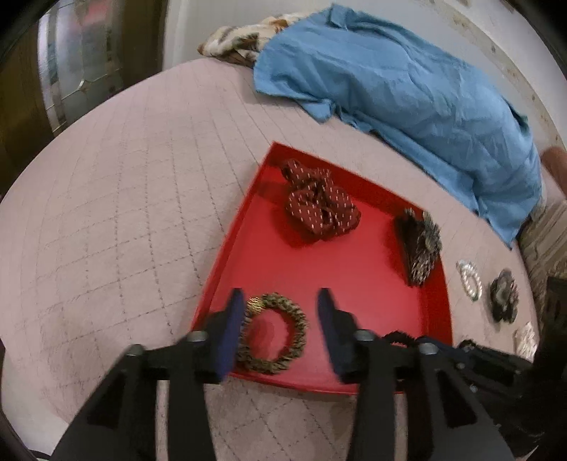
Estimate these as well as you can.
After a left-right flip of the picture, where would the dark red dotted scrunchie sit relative to the jewelled flower clip: right or left?
Answer: right
Suppose the picture is spun 180°: on which side of the dark red dotted scrunchie does the jewelled flower clip land, right or left?
Answer: left
